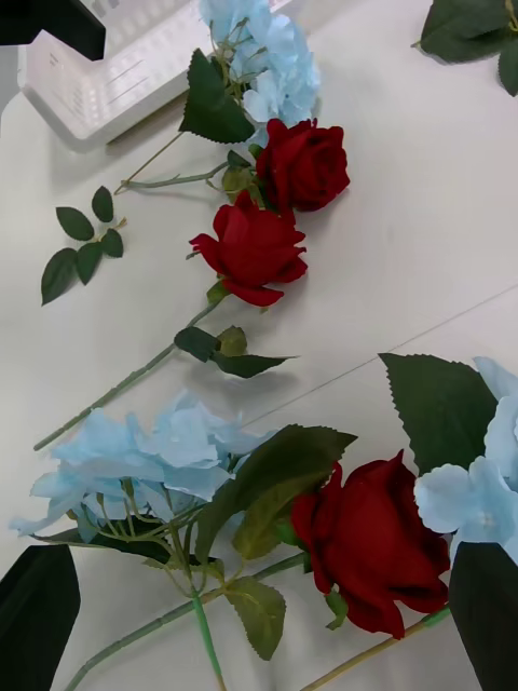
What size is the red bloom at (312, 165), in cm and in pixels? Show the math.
Actual span ≈ 7.7 cm
Endpoints: (257, 165), (345, 165)
Span in pixels = 345 - 257 = 88 px
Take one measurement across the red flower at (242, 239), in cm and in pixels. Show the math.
Actual span ≈ 8.0 cm
Endpoints: (217, 215), (287, 282)
Span in pixels = √((287 - 217)² + (282 - 215)²) = 97 px
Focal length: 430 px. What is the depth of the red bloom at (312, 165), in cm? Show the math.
Distance = focal length × actual span / span in pixels = 430 × 7.7 / 88 = 37.6 cm
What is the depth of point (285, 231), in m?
0.324
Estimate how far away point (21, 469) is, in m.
0.400
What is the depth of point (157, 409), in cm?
36.5
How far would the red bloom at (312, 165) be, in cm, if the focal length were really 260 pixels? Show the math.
Distance = focal length × actual span / span in pixels = 260 × 7.7 / 88 = 22.8 cm
